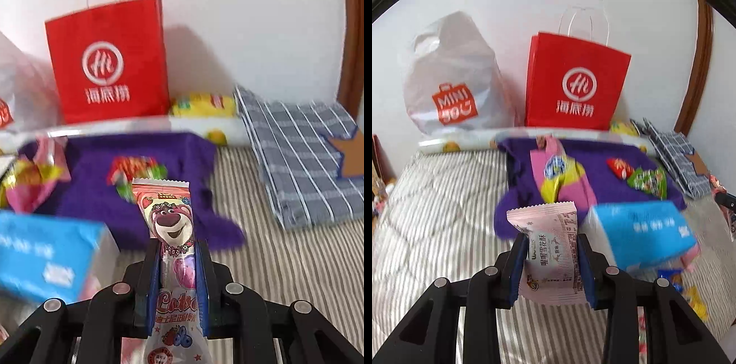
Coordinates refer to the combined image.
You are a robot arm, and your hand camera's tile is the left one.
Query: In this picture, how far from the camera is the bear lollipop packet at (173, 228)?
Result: 0.12 m
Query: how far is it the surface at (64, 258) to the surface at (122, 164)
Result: 0.18 m
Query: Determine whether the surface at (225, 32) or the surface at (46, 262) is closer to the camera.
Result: the surface at (46, 262)
